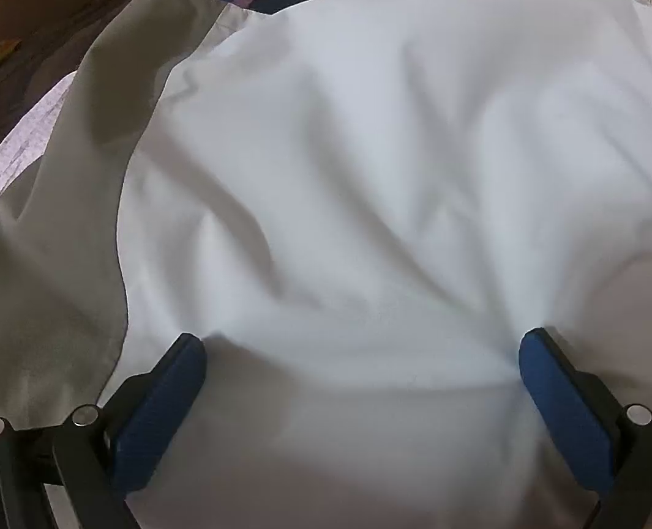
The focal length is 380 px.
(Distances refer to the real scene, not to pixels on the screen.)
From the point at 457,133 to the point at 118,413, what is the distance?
0.15m

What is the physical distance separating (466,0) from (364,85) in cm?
7.1

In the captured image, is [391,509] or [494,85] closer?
[391,509]

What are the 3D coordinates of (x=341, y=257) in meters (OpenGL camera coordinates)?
(0.005, 0.002, -0.128)

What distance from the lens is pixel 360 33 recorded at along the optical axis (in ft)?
0.50

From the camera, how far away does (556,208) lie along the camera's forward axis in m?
0.12

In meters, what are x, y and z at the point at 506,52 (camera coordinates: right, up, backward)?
(0.082, 0.097, -0.139)

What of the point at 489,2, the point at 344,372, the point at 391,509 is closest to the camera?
the point at 391,509

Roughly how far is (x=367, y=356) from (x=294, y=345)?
2.3 cm

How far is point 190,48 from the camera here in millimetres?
187

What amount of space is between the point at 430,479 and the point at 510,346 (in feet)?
0.17

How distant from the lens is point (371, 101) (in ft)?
0.48

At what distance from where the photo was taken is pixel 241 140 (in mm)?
148

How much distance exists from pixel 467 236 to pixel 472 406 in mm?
60

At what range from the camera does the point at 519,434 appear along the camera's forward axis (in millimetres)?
97

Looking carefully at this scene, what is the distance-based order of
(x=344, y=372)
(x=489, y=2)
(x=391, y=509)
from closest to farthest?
(x=391, y=509)
(x=344, y=372)
(x=489, y=2)

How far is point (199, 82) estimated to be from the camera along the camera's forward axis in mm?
171

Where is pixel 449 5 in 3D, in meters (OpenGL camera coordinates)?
(0.056, 0.122, -0.142)

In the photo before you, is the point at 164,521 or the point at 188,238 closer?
the point at 164,521

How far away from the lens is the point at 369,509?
0.309ft

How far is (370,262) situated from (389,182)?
0.03m

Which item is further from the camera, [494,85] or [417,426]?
[494,85]

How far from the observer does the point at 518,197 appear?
12.8 cm
